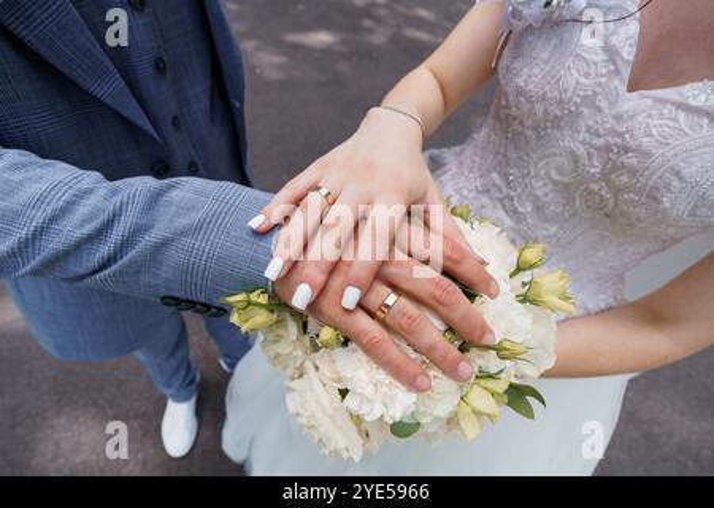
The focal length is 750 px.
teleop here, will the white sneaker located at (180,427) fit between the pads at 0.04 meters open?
no
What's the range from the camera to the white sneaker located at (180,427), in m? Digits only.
2.01
